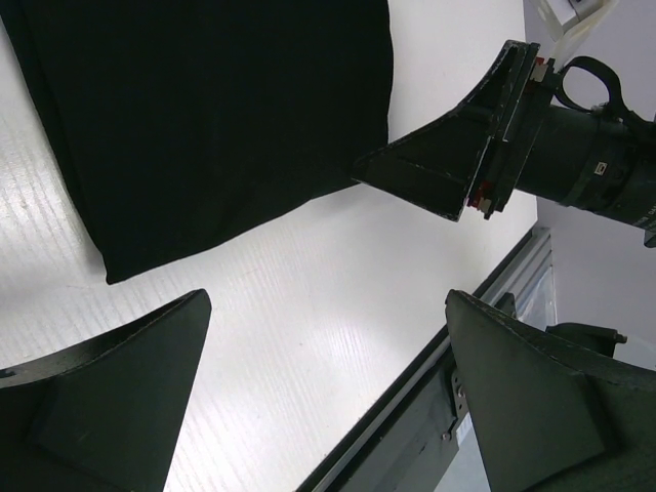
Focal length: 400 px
Comparing how far pixel (x=390, y=297) and pixel (x=625, y=135) are from the camera, the nearer is pixel (x=625, y=135).
Pixel (x=366, y=152) sits 31.0 cm from the camera.
A string stretched from pixel (x=366, y=152) to pixel (x=383, y=27) would measure 9.7 cm.
The estimated distance from pixel (x=552, y=62) to pixel (x=364, y=281) is 20.2 cm.
Seen from the camera, pixel (x=552, y=62) lies at a depth of 21.3 cm.
Looking at pixel (x=364, y=281) and pixel (x=612, y=128), the camera sits closer to pixel (x=612, y=128).
From the look of it, pixel (x=383, y=27) is 30.7 cm from the camera.
